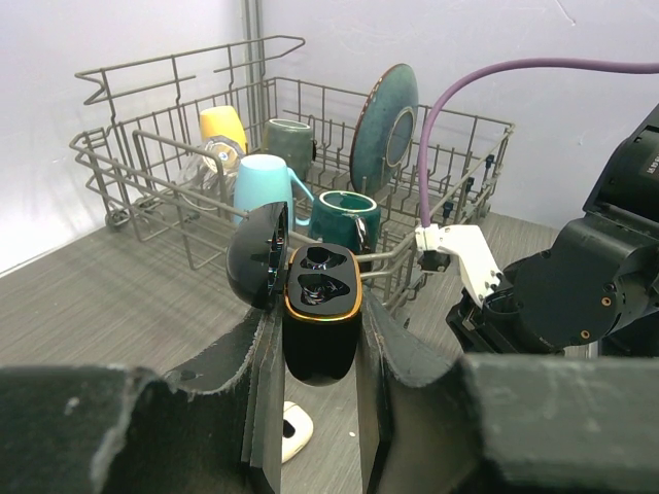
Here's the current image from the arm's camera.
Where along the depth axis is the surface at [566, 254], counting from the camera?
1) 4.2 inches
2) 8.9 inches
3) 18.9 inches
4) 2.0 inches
2
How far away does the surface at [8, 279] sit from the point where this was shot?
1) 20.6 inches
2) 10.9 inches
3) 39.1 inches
1
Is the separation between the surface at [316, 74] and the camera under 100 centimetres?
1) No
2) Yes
2
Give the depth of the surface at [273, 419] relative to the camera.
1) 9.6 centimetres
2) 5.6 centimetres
1
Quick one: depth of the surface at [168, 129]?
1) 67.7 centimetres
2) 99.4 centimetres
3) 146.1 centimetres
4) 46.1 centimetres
1
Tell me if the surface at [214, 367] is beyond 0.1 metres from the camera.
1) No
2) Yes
1
